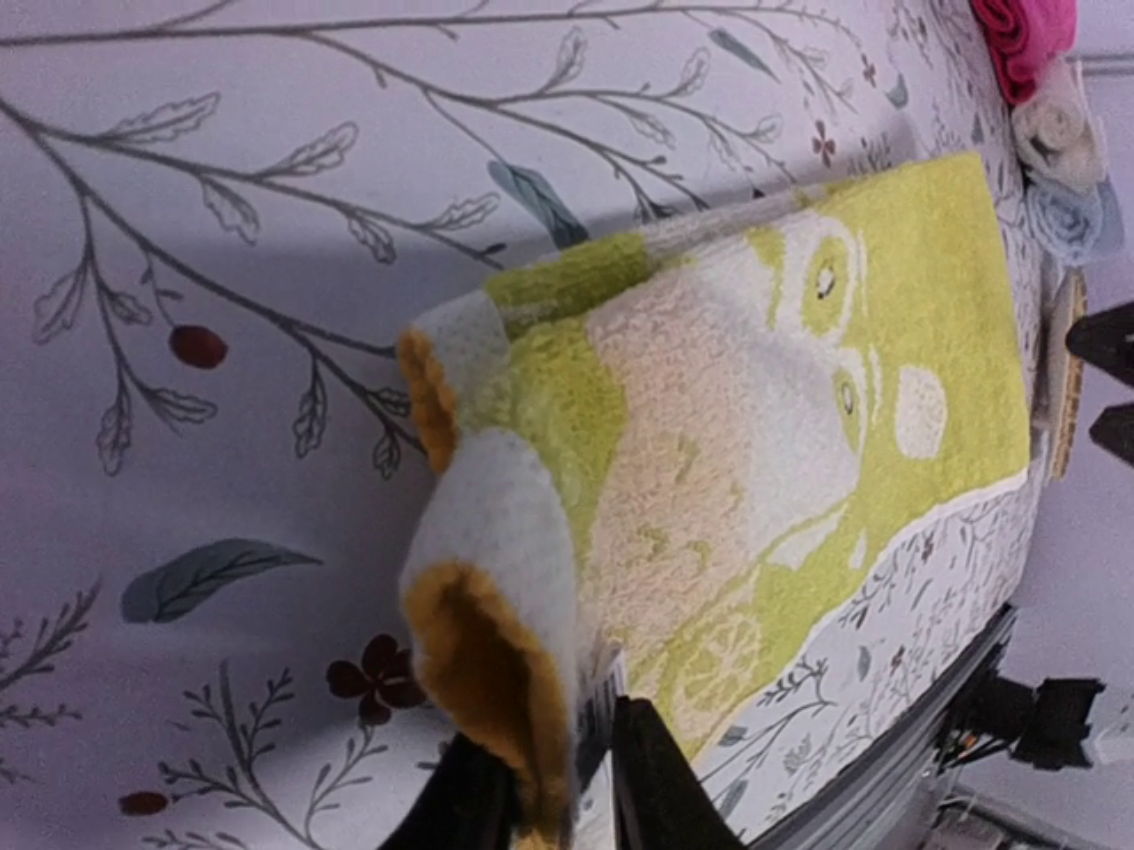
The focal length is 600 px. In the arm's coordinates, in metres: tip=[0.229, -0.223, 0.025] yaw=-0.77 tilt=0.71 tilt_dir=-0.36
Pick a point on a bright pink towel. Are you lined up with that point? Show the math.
Bright pink towel: at (1010, 30)
Going straight down, the gripper lands at: (563, 722)
Error right in the picture ≈ 0.356 m
Error up in the picture ≈ 0.262 m
Picture right, in the arm's axes = (cos(yaw), sin(yaw)) = (cos(-0.77), sin(-0.77)) = (0.718, -0.696)
Picture up, in the arm's axes = (-sin(yaw), cos(yaw)) = (0.696, 0.718)
Move = error right · picture right + error up · picture up = 0.356 · (0.718, -0.696) + 0.262 · (0.696, 0.718) = (0.438, -0.060) m
New position = tip + move = (0.229, -0.223) + (0.438, -0.060) = (0.667, -0.283) m
Length of the move = √(0.438² + (-0.060)²) = 0.442 m
Lined up (within 0.02 m)? 0.442 ≥ 0.02, so no
